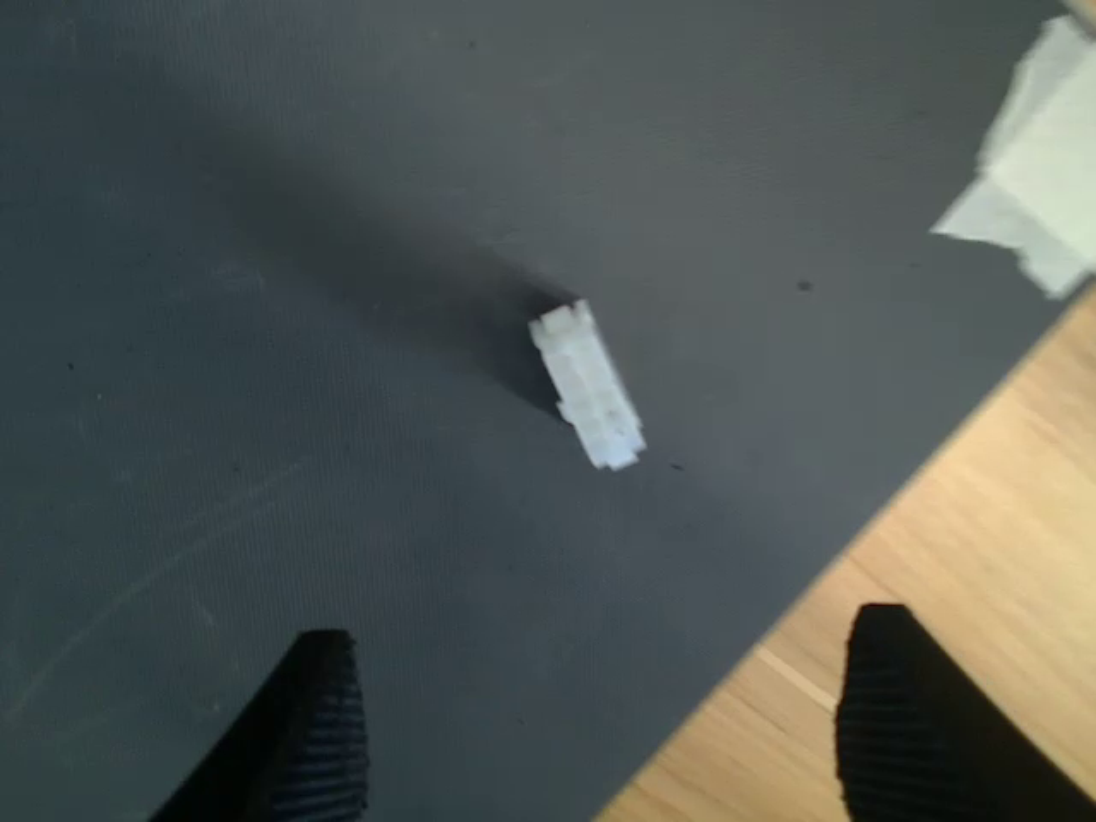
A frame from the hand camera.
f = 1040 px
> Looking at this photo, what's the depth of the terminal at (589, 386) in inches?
7.2
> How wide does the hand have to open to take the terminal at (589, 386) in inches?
0.5
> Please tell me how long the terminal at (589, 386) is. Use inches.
1.2
